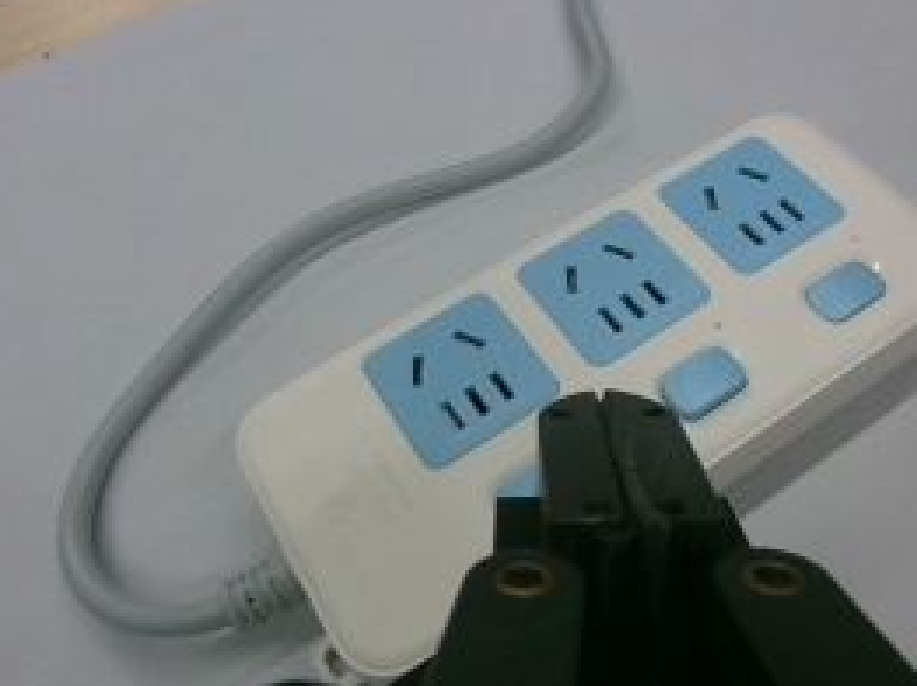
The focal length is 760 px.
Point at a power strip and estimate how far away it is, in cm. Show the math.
Pixel: (736, 292)
Edge pixels: (289, 559), (912, 203)
Size in the image = √((912 − 289)² + (559 − 203)²) = 718 px
True size ≈ 16.6 cm
Depth = focal length × true size ÷ size in the image = 760 × 16.6 ÷ 718 = 17.6 cm
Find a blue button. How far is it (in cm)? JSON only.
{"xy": [841, 295], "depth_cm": 17.3}
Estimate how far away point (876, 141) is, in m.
0.236
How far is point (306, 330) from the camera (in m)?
0.215
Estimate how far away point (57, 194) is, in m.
0.247
